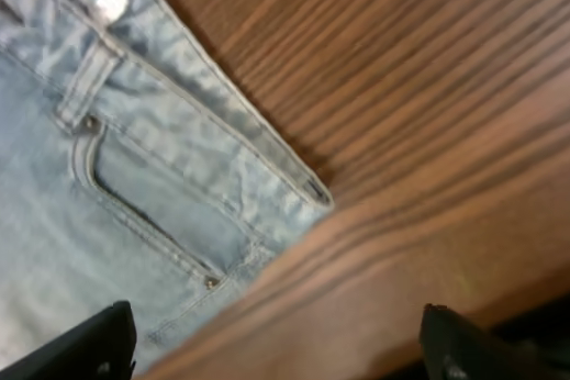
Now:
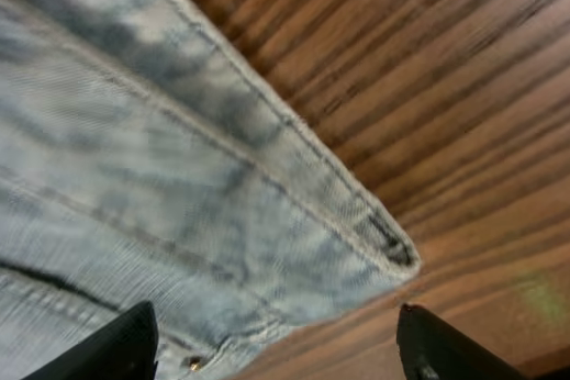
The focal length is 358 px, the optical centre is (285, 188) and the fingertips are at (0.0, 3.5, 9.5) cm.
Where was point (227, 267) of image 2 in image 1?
[233, 203]
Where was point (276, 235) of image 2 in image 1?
[256, 181]
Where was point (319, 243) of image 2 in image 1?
[275, 185]
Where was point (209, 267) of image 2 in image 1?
[223, 203]
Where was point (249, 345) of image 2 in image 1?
[245, 268]
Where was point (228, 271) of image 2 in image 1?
[233, 206]
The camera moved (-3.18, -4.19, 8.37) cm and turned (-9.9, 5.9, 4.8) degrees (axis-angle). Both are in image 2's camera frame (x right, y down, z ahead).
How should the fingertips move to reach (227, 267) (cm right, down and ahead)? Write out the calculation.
Same point in image 1: (233, 203)
Lens distortion: small
With the camera's turn undone = (233, 203) rotated by (9.9, -5.9, -4.8) degrees = (193, 147)
Disparity in y = 147 − 267 = -120 px
Pixels from centre = 147 − 188 = -41 px
Depth = (focal length × move down − pixels from centre × move ahead) / disparity = (358 × (-4.19) − (-41) × 8.37) / (-120) = (-1500.02 − (-343.17)) / (-120) = -1156.85 / (-120) = 9.6 cm
Right of the camera = (x − centre x) × depth / focal length = (227 − 285) × 9.6 / 358 = -1.6 cm
Down from the camera = (y − centre y) × depth / focal length = (267 − 188) × 9.6 / 358 = 2.1 cm
From the fingertips = (right, down, depth) − fingertips = (-1.6, 2.1, 9.6) − (0.0, 3.5, 9.5) = (-1.6, -1.4, 0.1) cm
Between the fingers? maybe
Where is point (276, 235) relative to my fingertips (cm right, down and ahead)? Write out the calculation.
Same point in image 1: (256, 181)
Lens distortion: small
With the camera's turn undone = (256, 181) rotated by (9.9, -5.9, -4.8) degrees = (214, 122)
Disparity in y = 122 − 235 = -113 px
Pixels from centre = 122 − 188 = -66 px
Depth = (focal length × move down − pixels from centre × move ahead) / disparity = (358 × (-4.19) − (-66) × 8.37) / (-113) = (-1500.02 − (-552.42)) / (-113) = -947.6 / (-113) = 8.4 cm
Right of the camera = (x − centre x) × depth / focal length = (276 − 285) × 8.4 / 358 = -0.2 cm
Down from the camera = (y − centre y) × depth / focal length = (235 − 188) × 8.4 / 358 = 1.1 cm
From the fingertips = (right, down, depth) − fingertips = (-0.2, 1.1, 8.4) − (0.0, 3.5, 9.5) = (-0.2, -2.4, -1.1) cm
Between the fingers? no
